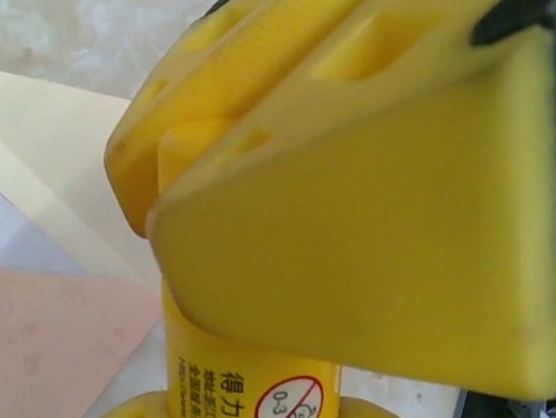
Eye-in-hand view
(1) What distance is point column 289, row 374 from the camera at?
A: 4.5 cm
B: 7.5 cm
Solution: B
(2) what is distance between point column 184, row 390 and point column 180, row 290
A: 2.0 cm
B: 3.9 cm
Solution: A
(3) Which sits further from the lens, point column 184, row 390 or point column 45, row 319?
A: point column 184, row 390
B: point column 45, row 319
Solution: B
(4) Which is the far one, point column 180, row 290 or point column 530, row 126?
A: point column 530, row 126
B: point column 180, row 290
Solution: B
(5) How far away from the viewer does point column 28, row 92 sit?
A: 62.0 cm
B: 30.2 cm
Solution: B
